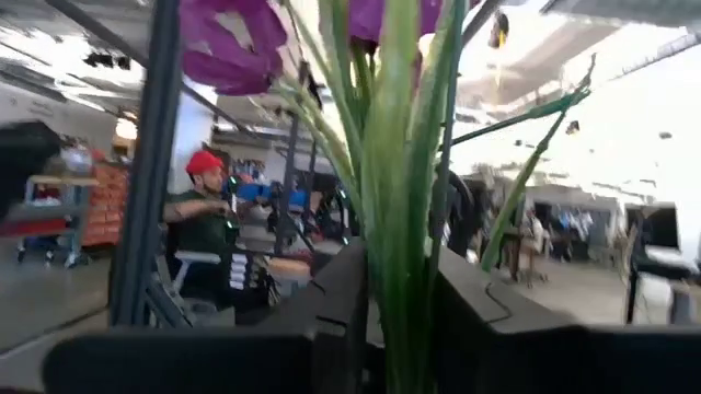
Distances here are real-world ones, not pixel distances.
What is the direct line distance between point column 390, row 109 and point column 91, row 290? Reply in plain English.
Answer:
The distance separating point column 390, row 109 and point column 91, row 290 is roughly 406 cm.
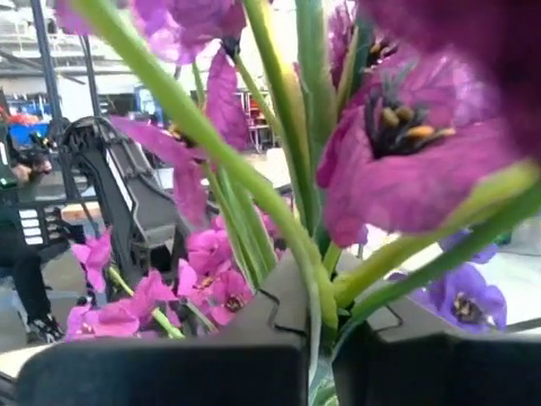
What is the direct line distance between point column 355, row 349 and point column 129, row 151? Reply in plain English.
Answer:
The distance separating point column 355, row 349 and point column 129, row 151 is roughly 45 cm.
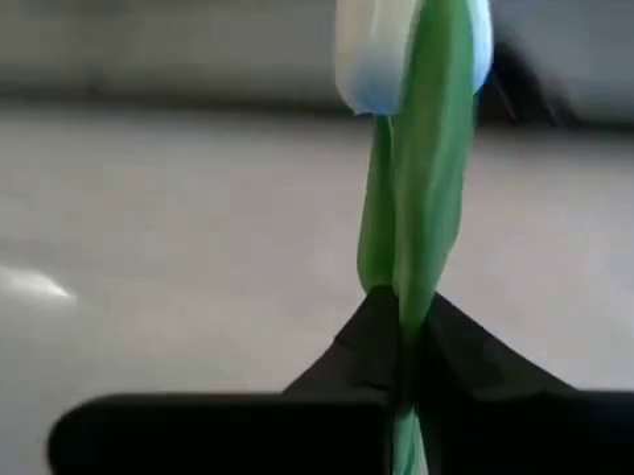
What is the direct line distance between point column 75, row 162 and point column 316, row 124? Reply in plain English.
Answer:
The distance separating point column 75, row 162 and point column 316, row 124 is roughly 17 cm.
